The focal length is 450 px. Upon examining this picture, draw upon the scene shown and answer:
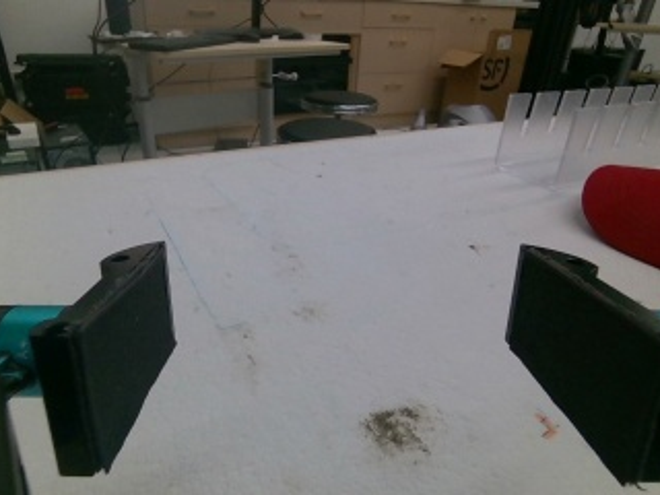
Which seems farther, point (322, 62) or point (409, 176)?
point (322, 62)

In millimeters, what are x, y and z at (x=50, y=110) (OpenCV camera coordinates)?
(-1513, -743, 2303)

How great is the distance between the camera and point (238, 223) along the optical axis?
1.000 feet

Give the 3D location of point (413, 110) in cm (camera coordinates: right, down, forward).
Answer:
(57.6, -95.7, 317.1)

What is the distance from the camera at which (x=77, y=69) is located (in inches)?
88.10

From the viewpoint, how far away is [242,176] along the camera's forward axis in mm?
386

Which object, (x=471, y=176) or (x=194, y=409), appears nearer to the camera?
(x=194, y=409)

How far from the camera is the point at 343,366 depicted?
0.626 feet

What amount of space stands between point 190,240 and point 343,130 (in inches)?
48.14

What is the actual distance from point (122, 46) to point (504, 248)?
4.979 feet

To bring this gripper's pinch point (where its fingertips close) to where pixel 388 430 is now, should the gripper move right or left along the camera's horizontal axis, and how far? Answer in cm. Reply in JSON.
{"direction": "right", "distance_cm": 2.0}

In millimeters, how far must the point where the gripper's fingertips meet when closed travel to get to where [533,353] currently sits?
47

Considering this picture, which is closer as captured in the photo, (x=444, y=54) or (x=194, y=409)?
(x=194, y=409)

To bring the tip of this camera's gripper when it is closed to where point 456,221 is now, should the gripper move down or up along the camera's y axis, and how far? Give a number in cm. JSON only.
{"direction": "up", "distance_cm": 2.6}

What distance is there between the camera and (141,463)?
0.143 metres

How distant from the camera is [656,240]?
280 millimetres

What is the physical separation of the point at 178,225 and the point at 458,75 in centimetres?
305.0

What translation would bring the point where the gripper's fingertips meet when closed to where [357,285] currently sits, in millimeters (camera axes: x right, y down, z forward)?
(14, 13, 131)

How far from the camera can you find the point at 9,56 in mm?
2431

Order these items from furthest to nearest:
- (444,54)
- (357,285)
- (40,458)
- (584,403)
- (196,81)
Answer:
1. (444,54)
2. (196,81)
3. (357,285)
4. (40,458)
5. (584,403)

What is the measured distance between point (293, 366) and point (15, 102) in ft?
9.514

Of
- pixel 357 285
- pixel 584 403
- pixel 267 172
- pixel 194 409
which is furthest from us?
pixel 267 172

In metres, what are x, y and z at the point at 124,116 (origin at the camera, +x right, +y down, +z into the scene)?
(-1.140, -0.727, 2.399)

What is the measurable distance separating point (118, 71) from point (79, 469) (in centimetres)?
265.3

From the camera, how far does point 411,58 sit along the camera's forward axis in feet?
9.799

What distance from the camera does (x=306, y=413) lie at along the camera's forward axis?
16.7cm

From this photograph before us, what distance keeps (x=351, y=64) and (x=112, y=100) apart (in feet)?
4.810
